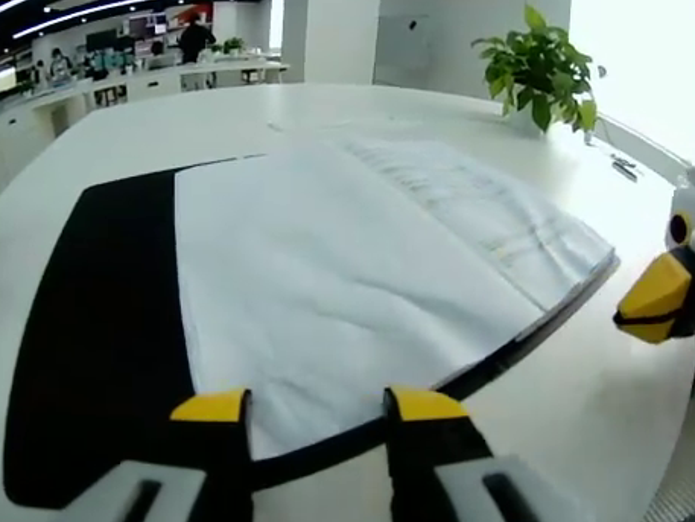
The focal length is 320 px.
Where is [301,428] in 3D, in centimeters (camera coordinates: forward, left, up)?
(11.4, 1.7, -6.7)

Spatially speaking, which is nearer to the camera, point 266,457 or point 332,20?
point 266,457

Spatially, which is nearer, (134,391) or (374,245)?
(134,391)

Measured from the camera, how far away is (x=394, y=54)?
119.69 inches

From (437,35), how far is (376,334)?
133.86 inches

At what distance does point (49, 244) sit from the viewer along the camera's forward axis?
17.9cm

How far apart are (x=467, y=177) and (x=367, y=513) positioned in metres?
0.322

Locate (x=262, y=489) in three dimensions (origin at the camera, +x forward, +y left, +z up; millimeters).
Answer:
(94, 29, -85)

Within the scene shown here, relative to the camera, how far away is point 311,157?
1.081 ft

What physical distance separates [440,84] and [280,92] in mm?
2589

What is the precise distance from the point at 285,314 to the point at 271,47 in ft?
23.098

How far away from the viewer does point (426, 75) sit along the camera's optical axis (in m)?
2.818

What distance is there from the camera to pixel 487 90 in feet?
7.721

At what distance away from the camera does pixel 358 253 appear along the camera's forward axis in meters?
0.203

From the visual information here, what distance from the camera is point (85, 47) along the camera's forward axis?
2.916 meters

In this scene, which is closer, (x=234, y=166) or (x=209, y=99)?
(x=234, y=166)

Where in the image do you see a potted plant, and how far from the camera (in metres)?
(545, 70), 0.606 metres

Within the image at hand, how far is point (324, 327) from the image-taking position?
15.5 cm
